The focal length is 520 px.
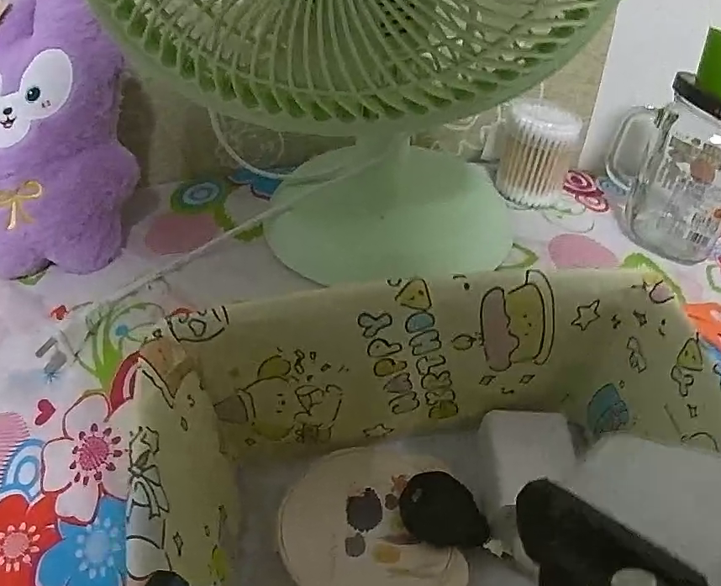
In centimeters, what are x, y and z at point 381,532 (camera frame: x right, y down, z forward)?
(0.8, 9.5, 19.0)

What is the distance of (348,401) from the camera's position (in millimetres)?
199

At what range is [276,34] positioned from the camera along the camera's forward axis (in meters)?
0.178

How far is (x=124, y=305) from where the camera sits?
31.9cm

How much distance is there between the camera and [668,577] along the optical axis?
5.8cm

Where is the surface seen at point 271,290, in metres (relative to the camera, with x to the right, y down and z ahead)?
(-0.056, -0.003, 0.325)

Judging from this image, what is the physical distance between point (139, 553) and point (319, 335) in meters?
0.093

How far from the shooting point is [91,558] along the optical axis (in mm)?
194

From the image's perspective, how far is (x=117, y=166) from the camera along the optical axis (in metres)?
0.331

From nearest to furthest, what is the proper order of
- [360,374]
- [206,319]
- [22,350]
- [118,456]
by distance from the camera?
1. [206,319]
2. [360,374]
3. [118,456]
4. [22,350]

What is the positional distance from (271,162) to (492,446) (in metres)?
0.321

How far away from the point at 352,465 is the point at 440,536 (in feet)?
0.162

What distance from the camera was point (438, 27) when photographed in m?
0.177

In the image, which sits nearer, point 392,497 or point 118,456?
point 392,497

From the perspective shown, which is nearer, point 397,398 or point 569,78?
point 397,398

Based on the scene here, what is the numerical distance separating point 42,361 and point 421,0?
289mm

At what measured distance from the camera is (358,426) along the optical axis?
0.210m

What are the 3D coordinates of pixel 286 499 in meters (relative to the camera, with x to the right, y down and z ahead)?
(-0.031, 0.084, 0.199)

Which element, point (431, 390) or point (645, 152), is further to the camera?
point (645, 152)

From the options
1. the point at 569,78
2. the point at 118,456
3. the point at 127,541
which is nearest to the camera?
the point at 127,541

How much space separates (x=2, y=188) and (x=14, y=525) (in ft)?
0.736

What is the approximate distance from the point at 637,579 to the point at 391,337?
0.423ft

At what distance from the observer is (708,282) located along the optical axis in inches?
13.88
